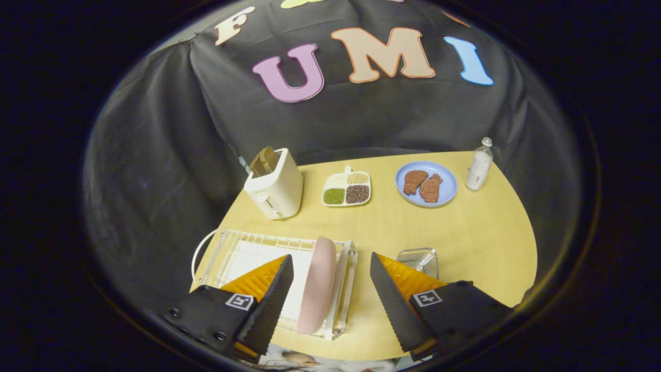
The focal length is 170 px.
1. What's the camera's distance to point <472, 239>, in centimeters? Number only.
30.6
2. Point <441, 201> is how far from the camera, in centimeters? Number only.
40.6
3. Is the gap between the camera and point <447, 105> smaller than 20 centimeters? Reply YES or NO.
NO
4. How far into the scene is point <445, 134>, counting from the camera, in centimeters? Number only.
57.5
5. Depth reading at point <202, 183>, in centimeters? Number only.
64.4
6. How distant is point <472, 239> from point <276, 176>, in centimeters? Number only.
56.1
